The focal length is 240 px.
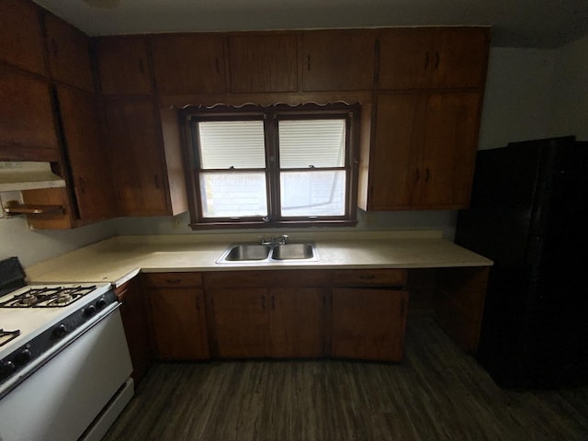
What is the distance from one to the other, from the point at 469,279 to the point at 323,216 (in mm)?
1313

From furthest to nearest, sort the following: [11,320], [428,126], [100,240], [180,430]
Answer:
[100,240]
[428,126]
[180,430]
[11,320]

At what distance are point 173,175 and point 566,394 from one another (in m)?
3.33

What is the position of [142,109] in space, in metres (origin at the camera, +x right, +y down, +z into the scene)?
(-1.16, -0.85, 1.86)

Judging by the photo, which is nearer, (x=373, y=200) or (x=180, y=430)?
(x=180, y=430)

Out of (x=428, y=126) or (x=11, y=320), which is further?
(x=428, y=126)

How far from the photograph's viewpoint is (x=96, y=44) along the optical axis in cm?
177

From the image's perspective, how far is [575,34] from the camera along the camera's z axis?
1.85 m

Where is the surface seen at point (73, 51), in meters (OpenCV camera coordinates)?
(-1.49, -1.13, 1.63)

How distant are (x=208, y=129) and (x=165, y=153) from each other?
1.58 feet

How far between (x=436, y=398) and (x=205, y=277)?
1846 mm

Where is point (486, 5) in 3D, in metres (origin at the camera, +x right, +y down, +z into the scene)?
(1.23, -1.37, 1.55)

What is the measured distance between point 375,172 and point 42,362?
2.25 meters

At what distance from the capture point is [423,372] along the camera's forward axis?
1881 millimetres

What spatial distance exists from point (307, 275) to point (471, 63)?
78.0 inches

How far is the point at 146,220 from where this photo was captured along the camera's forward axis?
2.35 m

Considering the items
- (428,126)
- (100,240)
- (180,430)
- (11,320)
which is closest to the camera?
(11,320)

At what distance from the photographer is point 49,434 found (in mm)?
1137

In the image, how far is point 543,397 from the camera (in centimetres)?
166

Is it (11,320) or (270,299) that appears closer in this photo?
(11,320)

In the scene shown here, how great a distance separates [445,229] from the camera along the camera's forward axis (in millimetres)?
2348

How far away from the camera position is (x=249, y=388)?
178 cm

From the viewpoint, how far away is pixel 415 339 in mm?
2227
